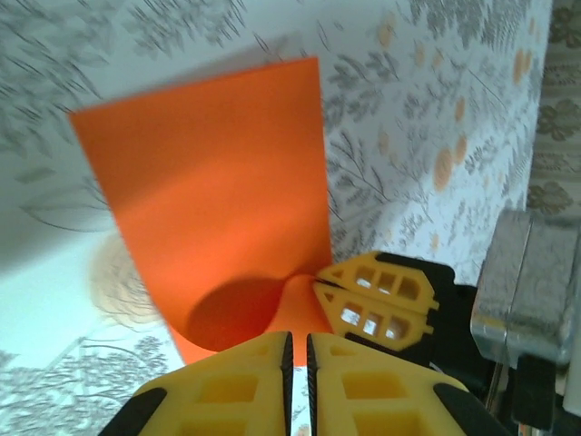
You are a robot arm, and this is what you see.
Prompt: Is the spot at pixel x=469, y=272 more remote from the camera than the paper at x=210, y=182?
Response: Yes

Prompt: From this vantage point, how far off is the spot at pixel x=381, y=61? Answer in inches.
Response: 8.2 inches

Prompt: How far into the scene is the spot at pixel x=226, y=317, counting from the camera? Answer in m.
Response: 0.157 meters

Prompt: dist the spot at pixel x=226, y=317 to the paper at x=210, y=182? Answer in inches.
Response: 2.4 inches

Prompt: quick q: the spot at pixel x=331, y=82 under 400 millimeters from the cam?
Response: Yes

